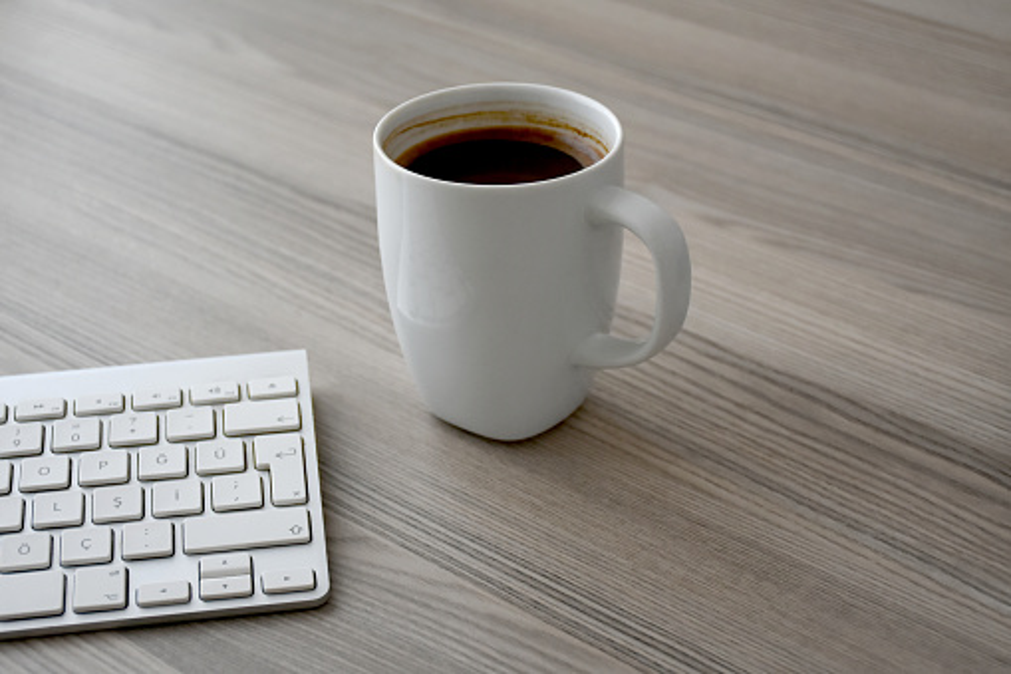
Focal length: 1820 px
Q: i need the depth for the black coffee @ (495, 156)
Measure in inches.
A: 25.4 in.
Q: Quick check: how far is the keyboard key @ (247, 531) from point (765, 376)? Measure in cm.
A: 20.6 cm.
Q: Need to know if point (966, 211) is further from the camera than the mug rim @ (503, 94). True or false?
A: True.
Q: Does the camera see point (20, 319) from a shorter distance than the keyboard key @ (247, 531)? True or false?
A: False.
